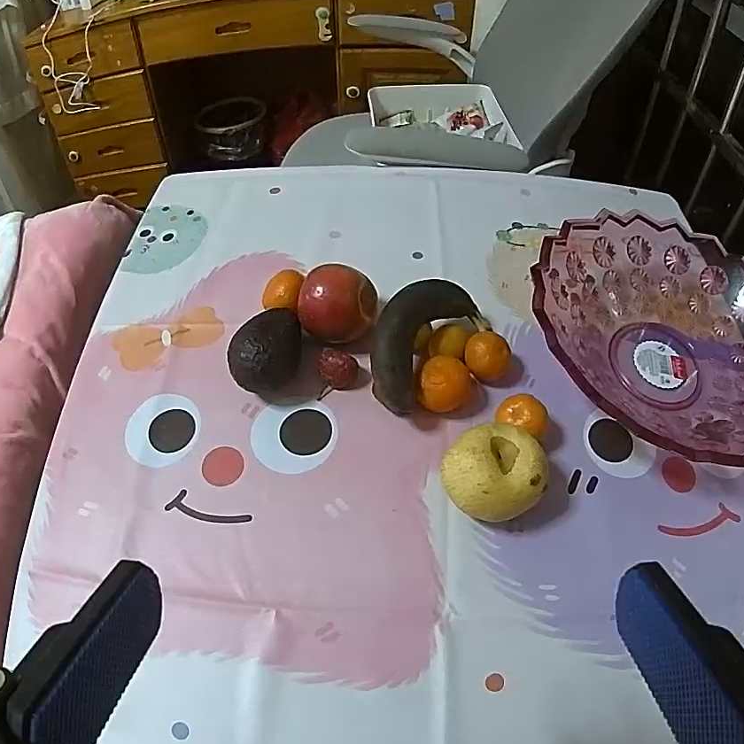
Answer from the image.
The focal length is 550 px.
Reading the scene left to right like a line of text, which comes first, the dark banana or the avocado? The avocado.
In a horizontally mirrored copy of this shot, the avocado sits on which side of the dark banana, right or left? Right.
Tap the yellow pear on its right side, camera view. Does the yellow pear end up closer or farther, relative to the red apple? Closer.
Asked which side of the yellow pear the red apple is on, which answer would be the truth, left or right? Left.
